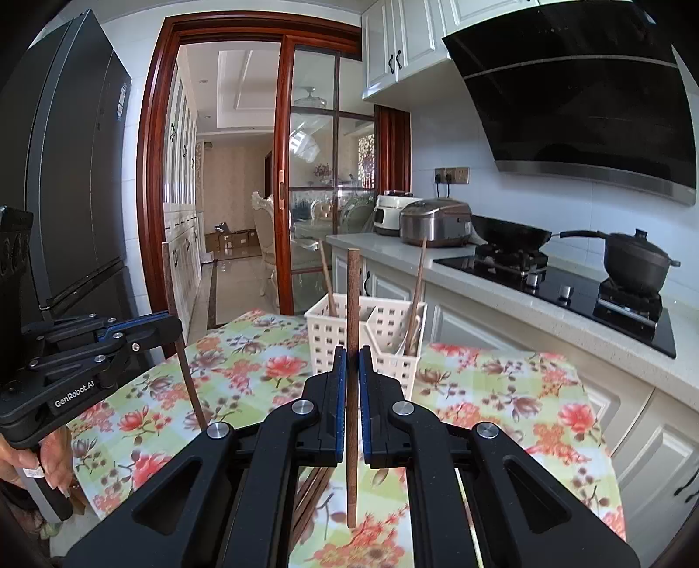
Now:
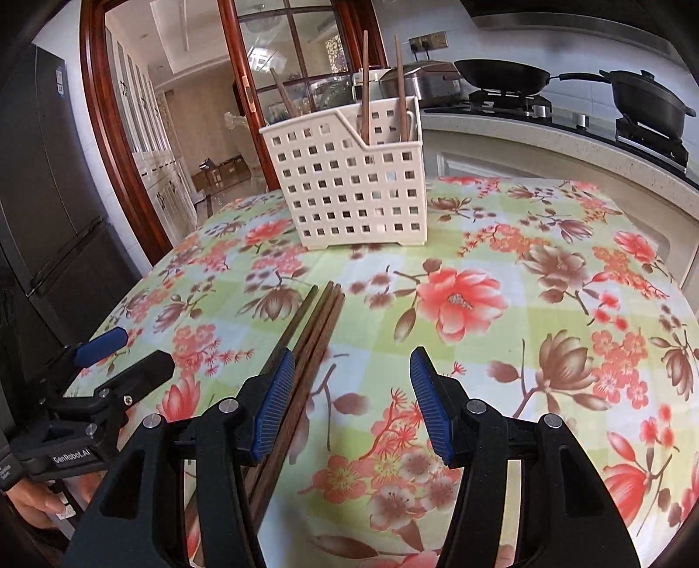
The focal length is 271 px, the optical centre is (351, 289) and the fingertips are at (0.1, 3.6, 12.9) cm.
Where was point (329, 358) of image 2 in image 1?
[329, 489]
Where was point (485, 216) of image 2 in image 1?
[456, 394]
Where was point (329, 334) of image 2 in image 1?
[330, 474]
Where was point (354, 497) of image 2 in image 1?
[337, 565]
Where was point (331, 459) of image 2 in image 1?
[326, 545]
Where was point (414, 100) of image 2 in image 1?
[423, 310]
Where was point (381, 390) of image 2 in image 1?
[360, 513]
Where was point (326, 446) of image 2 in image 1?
[324, 538]
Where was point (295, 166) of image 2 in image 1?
[325, 348]
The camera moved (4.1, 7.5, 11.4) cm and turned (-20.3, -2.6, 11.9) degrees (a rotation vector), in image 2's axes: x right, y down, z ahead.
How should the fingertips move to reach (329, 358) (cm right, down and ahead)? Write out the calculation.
Same point in image 1: (329, 489)
Lens distortion: too large to triangulate
Estimated depth ≈ 18.6 cm
Right of the camera ≈ -1.6 cm
Down from the camera ≈ 4.9 cm
From the fingertips = (right, down, depth) - fingertips = (-1.6, 4.9, 18.6) - (0.1, 3.6, 12.9) = (-1.7, 1.3, 5.7) cm
Between the fingers? no
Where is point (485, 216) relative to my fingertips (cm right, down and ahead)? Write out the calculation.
Same point in image 1: (456, 394)
Lens distortion: too large to triangulate
Estimated depth ≈ 29.2 cm
Right of the camera ≈ 16.3 cm
Down from the camera ≈ -8.8 cm
From the fingertips = (right, down, depth) - fingertips = (16.3, -8.8, 29.2) - (0.1, 3.6, 12.9) = (16.2, -12.4, 16.3) cm
Between the fingers? no
